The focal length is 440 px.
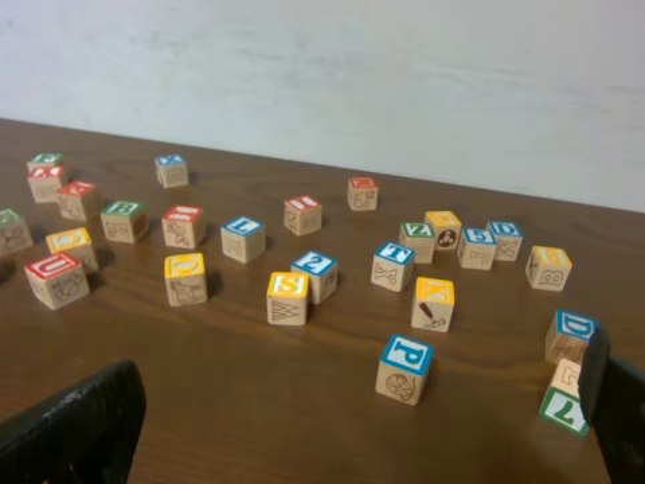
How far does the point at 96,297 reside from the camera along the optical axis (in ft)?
1.225

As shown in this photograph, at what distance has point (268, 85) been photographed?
0.598m

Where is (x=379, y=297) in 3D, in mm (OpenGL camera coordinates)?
(51, -50, -386)

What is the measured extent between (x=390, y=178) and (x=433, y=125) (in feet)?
0.299

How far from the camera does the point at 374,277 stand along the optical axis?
0.397 m

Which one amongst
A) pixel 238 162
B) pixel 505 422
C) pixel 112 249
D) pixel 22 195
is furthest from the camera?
pixel 238 162

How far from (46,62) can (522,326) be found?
28.81 inches

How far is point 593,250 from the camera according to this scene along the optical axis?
468mm

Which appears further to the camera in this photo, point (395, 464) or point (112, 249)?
point (112, 249)

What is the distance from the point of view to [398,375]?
28.3 centimetres

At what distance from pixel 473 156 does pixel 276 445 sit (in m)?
0.453

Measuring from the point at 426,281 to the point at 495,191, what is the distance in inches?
11.67

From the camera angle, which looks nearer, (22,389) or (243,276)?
(22,389)

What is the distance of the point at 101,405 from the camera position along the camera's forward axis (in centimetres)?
8.2

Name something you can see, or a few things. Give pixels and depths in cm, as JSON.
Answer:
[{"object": "green-edged cube", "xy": [562, 409], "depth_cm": 27.4}]

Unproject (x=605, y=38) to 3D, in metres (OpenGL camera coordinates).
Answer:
(0.323, 0.233, -0.467)

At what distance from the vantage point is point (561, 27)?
0.474 meters

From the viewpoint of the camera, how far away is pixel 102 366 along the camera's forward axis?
31.4cm
